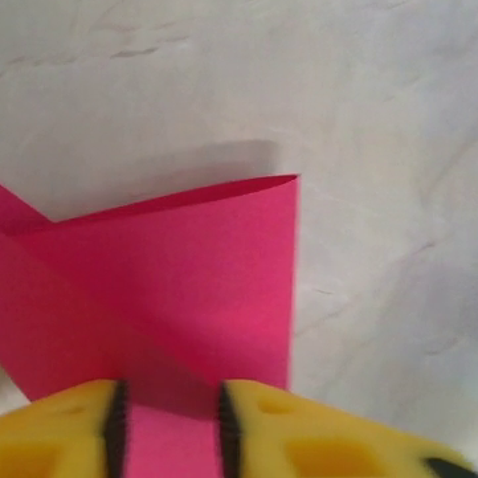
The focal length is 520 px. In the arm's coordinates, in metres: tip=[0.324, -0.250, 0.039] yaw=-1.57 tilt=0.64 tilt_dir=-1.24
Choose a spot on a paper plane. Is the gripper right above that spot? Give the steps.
Paper plane: pixel (175, 274)
Where the gripper would land: (171, 406)
Error right in the image ≈ 0.012 m
Error up in the image ≈ 0.018 m
Image right, in the arm's axes = (cos(yaw), sin(yaw)) = (cos(-1.57), sin(-1.57)) = (0.001, -1.000)
Image up, in the arm's axes = (-sin(yaw), cos(yaw)) = (1.000, 0.001)
Move = error right * image right + error up * image up = 0.012 * (0.001, -1.000) + 0.018 * (1.000, 0.001) = (0.018, -0.012) m
Goal = tip + move = (0.324, -0.250) + (0.018, -0.012) = (0.342, -0.262) m
Distance to move = sqrt(0.018^2 + (-0.012)^2) = 0.022 m
Lined up (within 0.02 m)? 0.022 >= 0.02, so no
